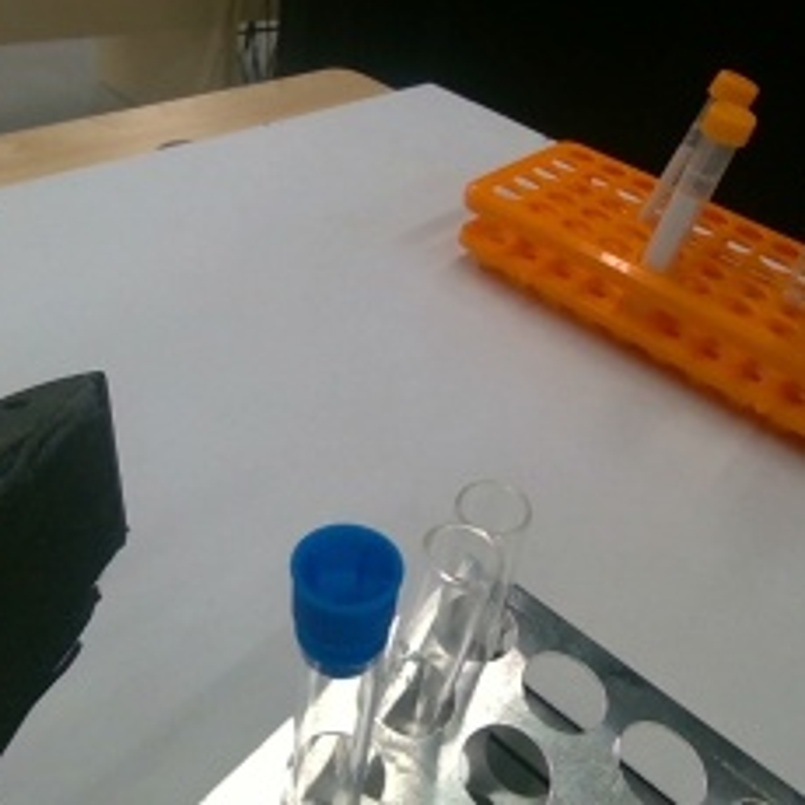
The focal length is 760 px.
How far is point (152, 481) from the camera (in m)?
0.282
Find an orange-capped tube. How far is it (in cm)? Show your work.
Pixel: (729, 124)
Opposite edges: (654, 268), (736, 106)
Span in the image = sqrt((736 - 654)^2 + (268 - 106)^2) = 182 px
Real span ≈ 8.1 cm
Distance = focal length * real span / span in the image = 760 * 8.1 / 182 = 33.8 cm
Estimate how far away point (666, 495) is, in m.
0.326
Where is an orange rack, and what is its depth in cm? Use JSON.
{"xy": [803, 365], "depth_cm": 34.0}
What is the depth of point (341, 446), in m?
0.314
